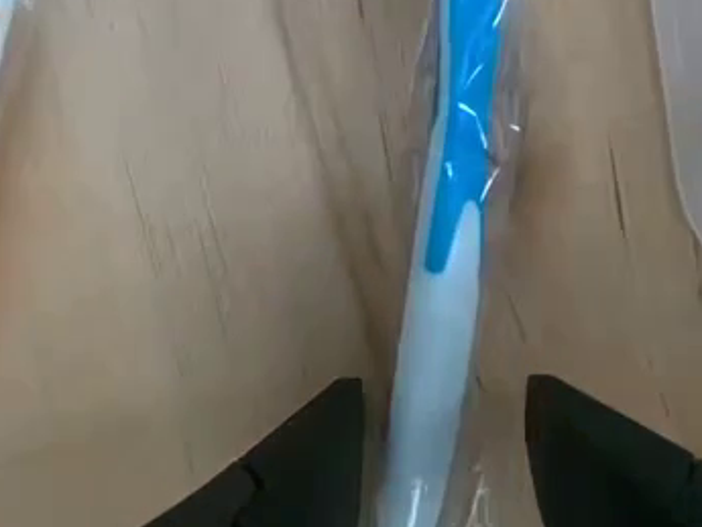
Measure the straight-line distance from the blue-and-white toothbrush at 444,267 to the spot at 255,412. Use centimetres. Format: JSON
=> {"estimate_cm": 3.9}
What's the range from the camera to the spot at 344,49, in centimetres? Format: JSON
=> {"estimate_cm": 11.0}
How far does the camera sit from the spot at 184,55, in centimetres? Format: JSON
=> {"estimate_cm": 10.9}
Work out how far the blue-and-white toothbrush at 444,267 is from the camera's viewpoint. Use centimetres. Format: JSON
=> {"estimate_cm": 10.2}
Estimate the camera's range to the spot at 499,391. Use centimetres. Format: JSON
=> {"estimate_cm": 11.0}
Give me the range from the camera to the spot at 436,222. Use centimetres. Format: JSON
=> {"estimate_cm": 10.2}
